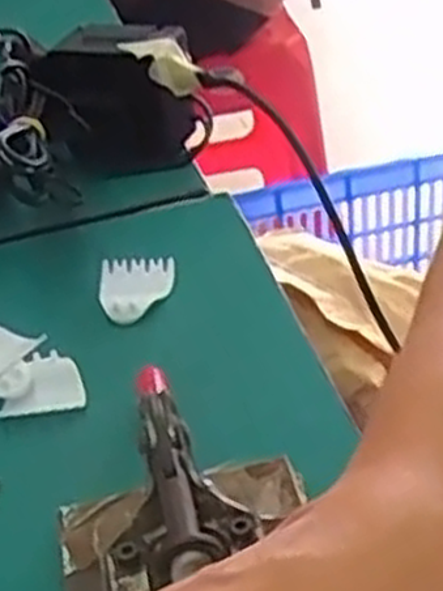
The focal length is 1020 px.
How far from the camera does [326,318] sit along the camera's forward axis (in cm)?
68.1

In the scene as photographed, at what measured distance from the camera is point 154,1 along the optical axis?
1.40m

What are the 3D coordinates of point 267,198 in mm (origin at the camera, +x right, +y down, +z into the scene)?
(57, -121, 1307)

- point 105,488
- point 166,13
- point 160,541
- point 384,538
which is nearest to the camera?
point 384,538

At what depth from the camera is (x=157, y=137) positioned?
64.3 centimetres

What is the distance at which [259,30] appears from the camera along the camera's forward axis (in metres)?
1.50

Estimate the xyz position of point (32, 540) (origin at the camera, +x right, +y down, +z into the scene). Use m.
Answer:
(-0.076, 0.098, 0.402)

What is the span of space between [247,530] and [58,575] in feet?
0.27

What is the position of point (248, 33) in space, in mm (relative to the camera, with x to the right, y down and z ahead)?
(40, -384, 1554)

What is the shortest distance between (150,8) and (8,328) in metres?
0.96

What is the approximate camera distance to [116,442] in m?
0.44

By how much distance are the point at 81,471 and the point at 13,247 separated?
210 millimetres

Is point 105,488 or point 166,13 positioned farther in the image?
point 166,13

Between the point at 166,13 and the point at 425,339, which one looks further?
the point at 166,13

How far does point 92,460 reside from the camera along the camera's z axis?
43.4 centimetres

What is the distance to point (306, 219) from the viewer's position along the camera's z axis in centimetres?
132.3

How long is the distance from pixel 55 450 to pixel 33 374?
0.05 meters

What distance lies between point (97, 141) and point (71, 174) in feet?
0.08

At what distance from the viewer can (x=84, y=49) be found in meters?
0.64

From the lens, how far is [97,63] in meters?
0.62

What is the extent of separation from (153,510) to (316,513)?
0.13 meters

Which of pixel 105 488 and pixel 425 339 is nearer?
pixel 425 339

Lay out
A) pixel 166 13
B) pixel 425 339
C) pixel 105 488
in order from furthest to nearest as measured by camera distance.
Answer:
pixel 166 13
pixel 105 488
pixel 425 339
